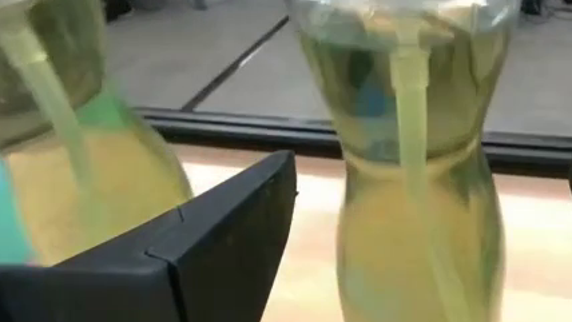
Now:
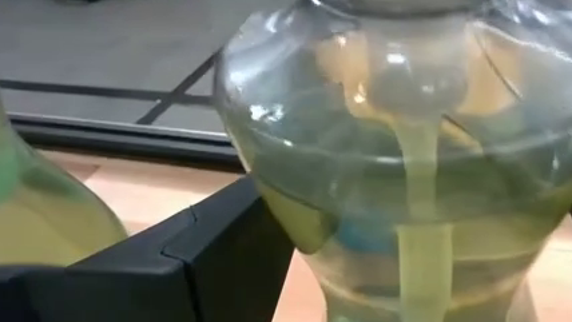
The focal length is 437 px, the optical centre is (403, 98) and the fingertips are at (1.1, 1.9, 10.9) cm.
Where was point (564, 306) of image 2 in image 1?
[542, 251]
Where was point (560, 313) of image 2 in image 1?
[538, 257]
